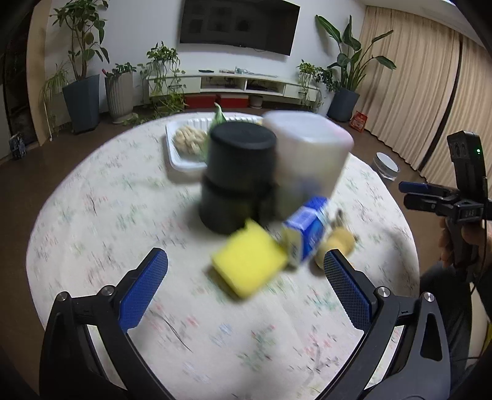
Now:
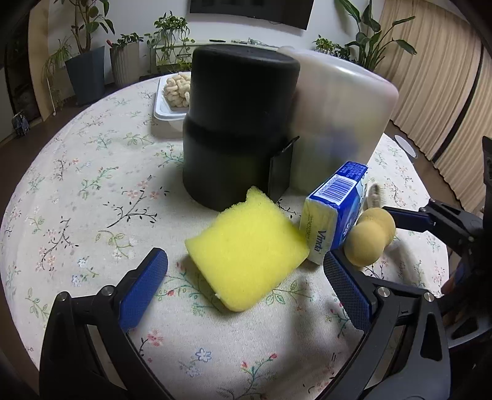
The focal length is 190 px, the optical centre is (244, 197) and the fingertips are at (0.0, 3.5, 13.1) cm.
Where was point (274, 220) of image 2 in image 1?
[264, 239]
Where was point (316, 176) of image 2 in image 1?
[292, 207]
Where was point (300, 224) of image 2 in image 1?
[281, 241]
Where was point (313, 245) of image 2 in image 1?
[291, 254]
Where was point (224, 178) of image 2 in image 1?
[231, 215]
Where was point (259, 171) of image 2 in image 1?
[253, 209]
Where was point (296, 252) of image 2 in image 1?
[280, 259]
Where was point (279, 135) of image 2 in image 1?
[265, 187]
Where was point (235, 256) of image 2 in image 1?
[242, 265]
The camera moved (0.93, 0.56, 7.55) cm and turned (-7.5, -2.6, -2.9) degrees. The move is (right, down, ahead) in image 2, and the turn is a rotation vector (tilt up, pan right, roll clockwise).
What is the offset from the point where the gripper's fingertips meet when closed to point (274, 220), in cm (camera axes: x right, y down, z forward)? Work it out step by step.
In image 1: (264, 239)
Lens distortion: small
With the camera's turn undone = (264, 239) rotated by (7.5, 2.6, 2.9) degrees = (271, 215)
Shift in y = 215 - 220 = -5 px, too small to triangulate
Depth ~ 12.2 cm
Right of the camera = (x - centre x) * depth / focal length = (274 - 244) * 12.2 / 190 = 1.9 cm
Down from the camera = (y - centre y) * depth / focal length = (220 - 197) * 12.2 / 190 = 1.5 cm
Offset = (right, down, depth) - fingertips = (1.9, 1.5, 12.2) - (0.0, 3.5, 13.1) = (1.9, -2.0, -0.9) cm
Would closing now pinch that exact spot? no
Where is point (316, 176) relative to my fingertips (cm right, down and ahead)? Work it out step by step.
In image 1: (292, 207)
Lens distortion: too large to triangulate
Depth ~ 15.5 cm
Right of the camera ~ 6.2 cm
Down from the camera ~ -1.8 cm
Offset = (right, down, depth) - fingertips = (6.2, -1.8, 15.5) - (0.0, 3.5, 13.1) = (6.2, -5.3, 2.4) cm
Would closing now pinch that exact spot? no
